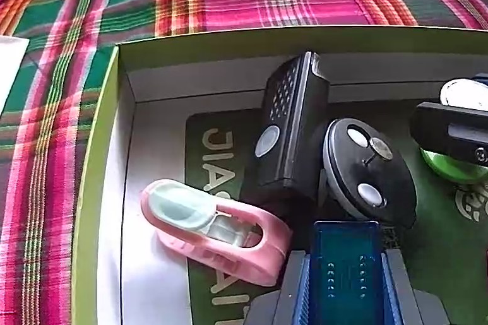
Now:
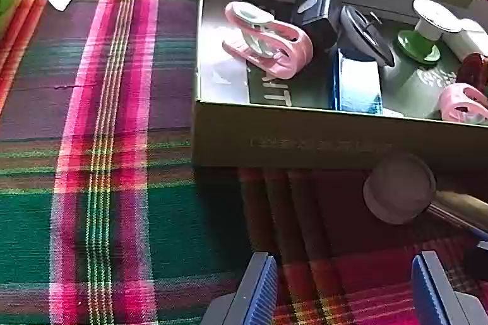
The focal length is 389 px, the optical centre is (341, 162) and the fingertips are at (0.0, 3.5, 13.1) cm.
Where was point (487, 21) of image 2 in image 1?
out of view
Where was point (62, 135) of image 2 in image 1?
out of view
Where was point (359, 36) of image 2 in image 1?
[347, 199]
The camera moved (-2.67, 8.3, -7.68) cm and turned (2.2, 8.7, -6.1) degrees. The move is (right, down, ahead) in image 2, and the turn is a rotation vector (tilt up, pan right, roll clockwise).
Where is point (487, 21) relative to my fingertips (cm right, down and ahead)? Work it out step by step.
In image 1: out of view, so can't triangulate
Depth by eye ~ 30.2 cm
Right of the camera ~ 12.6 cm
Down from the camera ~ -12.2 cm
Offset = (right, down, depth) - fingertips = (12.6, -12.2, 30.2) - (0.0, 3.5, 13.1) = (12.6, -15.7, 17.1) cm
Between the fingers? no
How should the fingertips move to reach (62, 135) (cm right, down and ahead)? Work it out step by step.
In image 1: out of view, so can't triangulate
Depth by eye ~ 13.4 cm
Right of the camera ~ -11.8 cm
Down from the camera ~ -1.1 cm
Offset = (right, down, depth) - fingertips = (-11.8, -1.1, 13.4) - (0.0, 3.5, 13.1) = (-11.8, -4.6, 0.3) cm
Between the fingers? no
